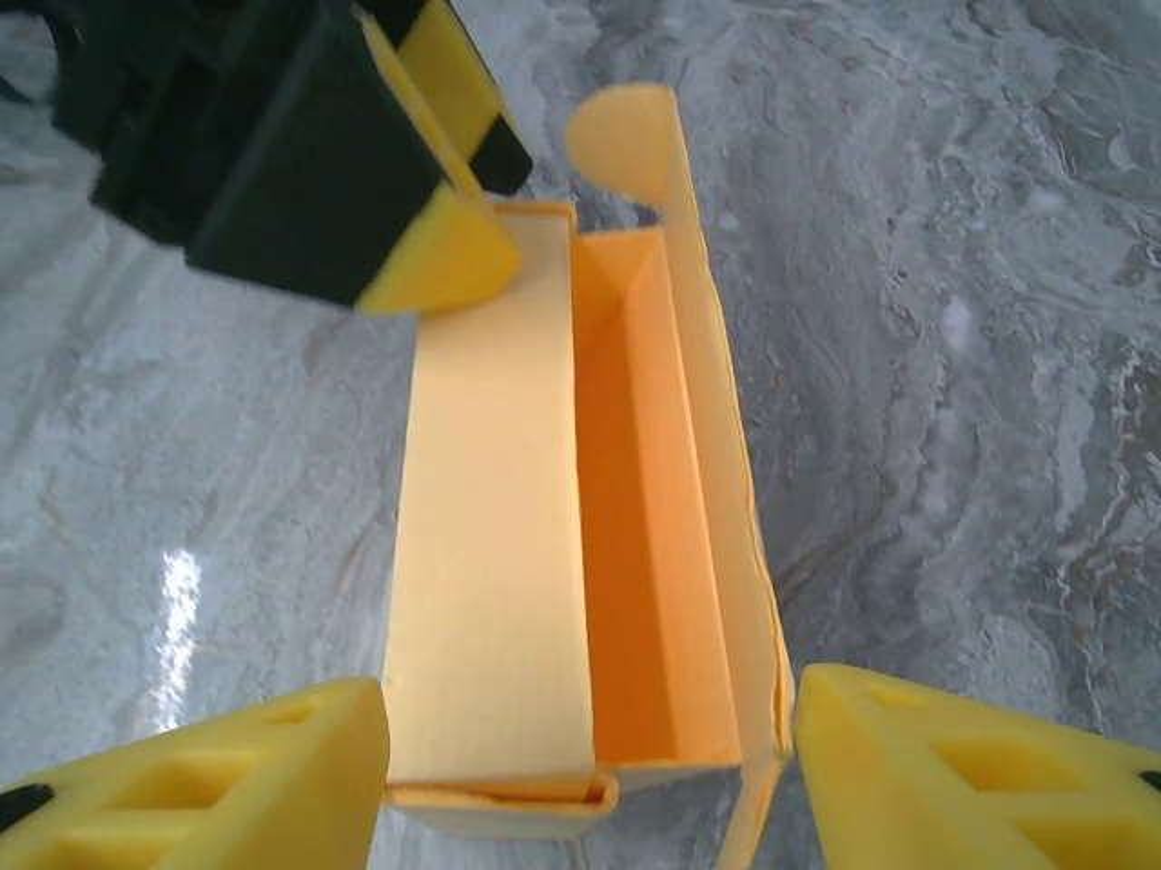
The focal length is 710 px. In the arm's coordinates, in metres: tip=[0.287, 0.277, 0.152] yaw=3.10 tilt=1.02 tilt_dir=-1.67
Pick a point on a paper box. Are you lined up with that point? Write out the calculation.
Paper box: pixel (586, 653)
Spot straight below the gripper: (572, 748)
Offset right in the picture ~ 0.002 m
Offset up in the picture ~ 0.016 m
Picture right, in the arm's axes = (cos(yaw), sin(yaw)) = (cos(3.10), sin(3.10)) = (-0.999, 0.042)
Picture up, in the arm's axes = (-sin(yaw), cos(yaw)) = (-0.042, -0.999)
Move = offset right * picture right + offset up * picture up = 0.002 * (-0.999, 0.042) + 0.016 * (-0.042, -0.999) = (-0.003, -0.016) m
New position = tip + move = (0.287, 0.277) + (-0.003, -0.016) = (0.284, 0.261) m
Length of the move = sqrt((-0.003)**2 + (-0.016)**2) = 0.016 m
Lined up (within 0.02 m)? 0.016 < 0.02, so yes
